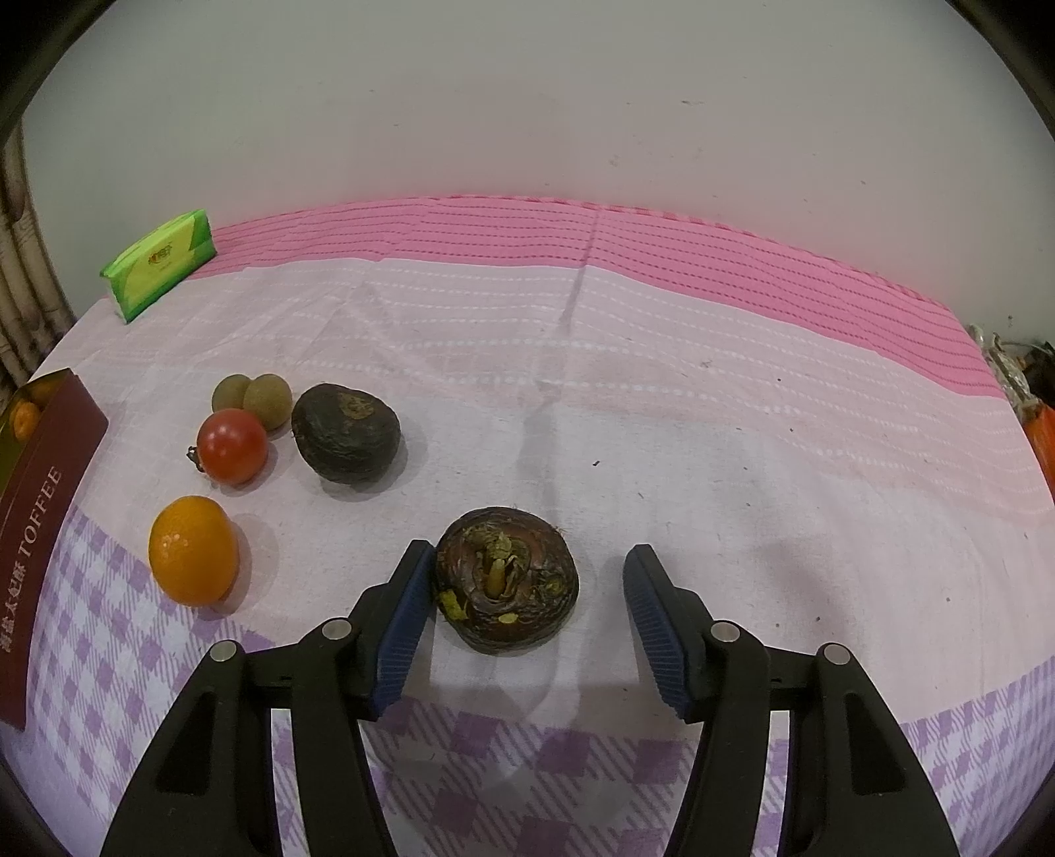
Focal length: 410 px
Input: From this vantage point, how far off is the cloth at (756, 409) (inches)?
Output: 6.7 in
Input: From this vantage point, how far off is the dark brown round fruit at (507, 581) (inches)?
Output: 3.8 in
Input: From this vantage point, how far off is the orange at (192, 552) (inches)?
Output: 3.5 in
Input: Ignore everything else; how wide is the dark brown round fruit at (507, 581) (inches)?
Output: 1.5 in
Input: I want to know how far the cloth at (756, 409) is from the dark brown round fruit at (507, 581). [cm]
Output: 14.3 cm
